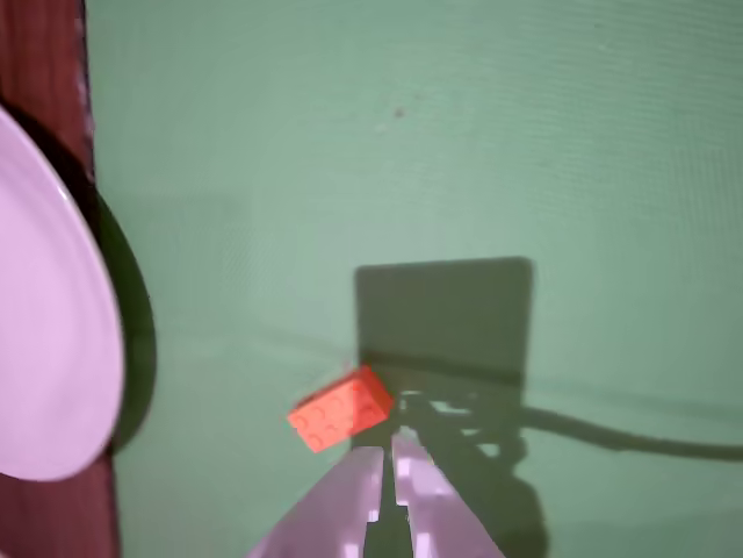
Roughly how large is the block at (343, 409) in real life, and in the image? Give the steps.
True size ≈ 3.8 cm
Endpoints: (299, 435), (384, 386)
Size in pixels = sqrt((384 - 299)^2 + (435 - 386)^2) = 98 px
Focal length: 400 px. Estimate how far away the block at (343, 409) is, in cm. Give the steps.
Depth = focal length * true size / size in pixels = 400 * 3.8 / 98 = 15.5 cm
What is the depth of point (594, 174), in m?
0.107
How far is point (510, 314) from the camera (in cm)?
12.4
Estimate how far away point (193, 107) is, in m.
0.142
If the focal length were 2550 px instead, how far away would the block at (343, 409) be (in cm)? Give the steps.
Depth = focal length * true size / size in pixels = 2550 * 3.8 / 98 = 98.9 cm
